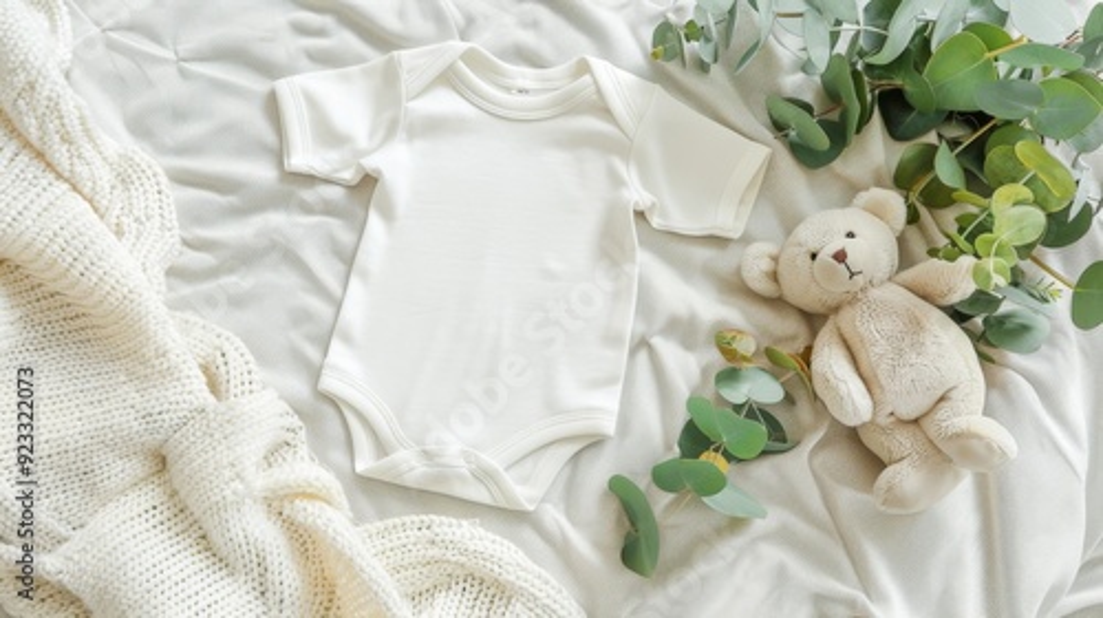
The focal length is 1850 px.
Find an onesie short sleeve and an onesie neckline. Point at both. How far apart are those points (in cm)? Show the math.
Onesie short sleeve: at (693, 171), depth ≈ 137.1 cm
Onesie neckline: at (521, 84), depth ≈ 138.8 cm
Difference in the image plane ≈ 14.3 cm
Depth difference = 138.8 - 137.1 = 1.7 cm
Total distance = sqrt(difference in the image plane^2 + depth difference^2) = sqrt(14.3^2 + 1.7^2) = 14.4 cm
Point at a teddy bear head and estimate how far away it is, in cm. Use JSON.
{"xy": [830, 254], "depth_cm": 128.0}
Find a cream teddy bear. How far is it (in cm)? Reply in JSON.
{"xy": [887, 347], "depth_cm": 127.8}
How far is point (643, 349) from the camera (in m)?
1.345
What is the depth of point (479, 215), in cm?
136.5
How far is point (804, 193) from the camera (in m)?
1.367
